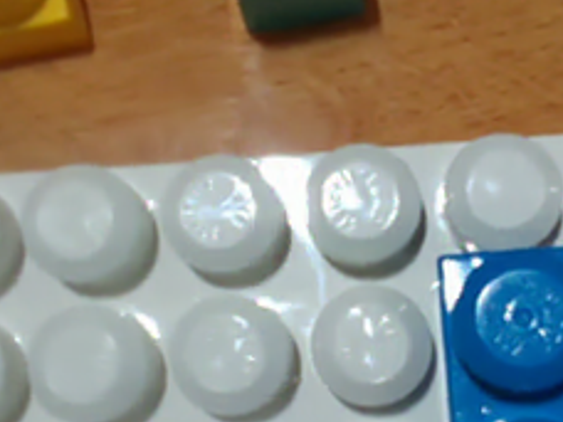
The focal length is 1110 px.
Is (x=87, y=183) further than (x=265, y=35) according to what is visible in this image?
No

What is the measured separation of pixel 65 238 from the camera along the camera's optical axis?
0.811ft

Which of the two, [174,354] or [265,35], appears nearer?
[174,354]

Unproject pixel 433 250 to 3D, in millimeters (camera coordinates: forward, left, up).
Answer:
(251, -34, -9)

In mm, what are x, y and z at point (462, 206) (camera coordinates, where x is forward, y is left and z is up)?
(229, -37, 1)

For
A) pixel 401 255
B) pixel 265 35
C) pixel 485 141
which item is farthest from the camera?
pixel 265 35

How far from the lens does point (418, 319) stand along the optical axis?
23.8 centimetres

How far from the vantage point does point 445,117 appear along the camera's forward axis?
288 millimetres

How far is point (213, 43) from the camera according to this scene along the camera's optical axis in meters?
0.298

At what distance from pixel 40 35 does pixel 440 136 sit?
0.342 ft

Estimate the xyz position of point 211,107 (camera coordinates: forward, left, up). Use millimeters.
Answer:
(294, 18, 27)

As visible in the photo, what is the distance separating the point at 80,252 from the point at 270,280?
0.043 m

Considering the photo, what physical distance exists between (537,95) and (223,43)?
83 millimetres

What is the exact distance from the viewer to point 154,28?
300 mm

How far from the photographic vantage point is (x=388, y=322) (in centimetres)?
23.5

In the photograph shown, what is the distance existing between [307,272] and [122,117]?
73 mm

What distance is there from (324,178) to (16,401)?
0.087 metres

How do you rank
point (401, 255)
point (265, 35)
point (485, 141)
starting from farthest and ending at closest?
point (265, 35)
point (401, 255)
point (485, 141)

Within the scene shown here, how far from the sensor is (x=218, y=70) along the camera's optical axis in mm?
296

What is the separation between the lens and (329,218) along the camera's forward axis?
24.0cm

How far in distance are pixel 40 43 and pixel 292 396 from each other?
114 mm

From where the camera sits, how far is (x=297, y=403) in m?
0.251

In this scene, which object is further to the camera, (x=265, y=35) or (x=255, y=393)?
(x=265, y=35)
